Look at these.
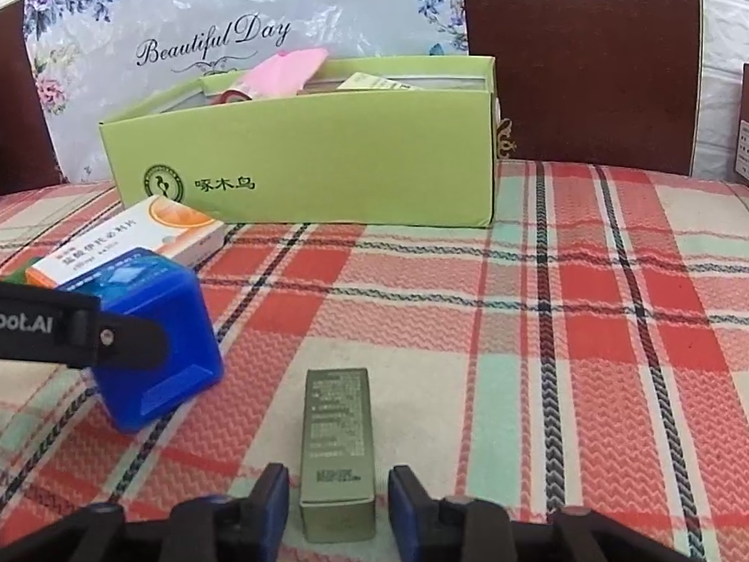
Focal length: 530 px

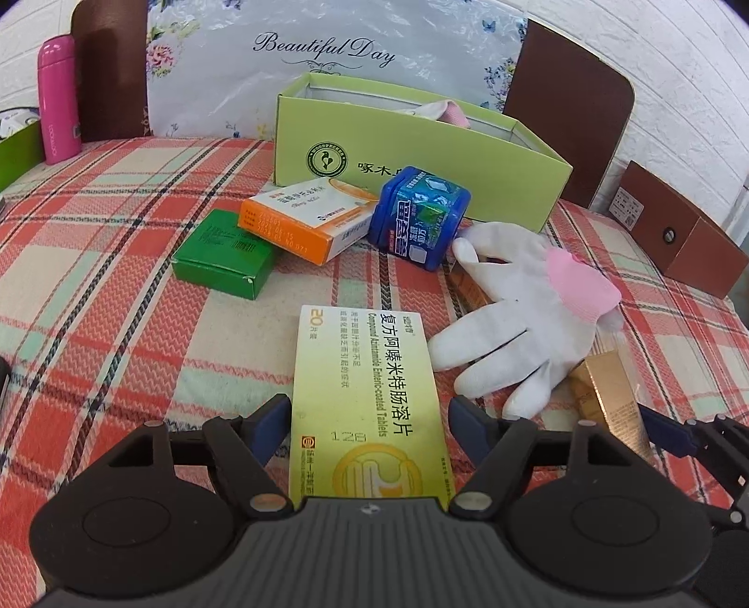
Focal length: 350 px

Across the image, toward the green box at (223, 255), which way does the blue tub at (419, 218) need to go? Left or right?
Left.
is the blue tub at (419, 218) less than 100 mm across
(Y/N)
Y.
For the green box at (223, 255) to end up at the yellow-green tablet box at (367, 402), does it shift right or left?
Right.
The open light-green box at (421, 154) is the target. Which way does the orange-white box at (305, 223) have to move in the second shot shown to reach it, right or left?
Right.
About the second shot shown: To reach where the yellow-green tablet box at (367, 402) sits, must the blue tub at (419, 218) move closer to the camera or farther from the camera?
Closer.
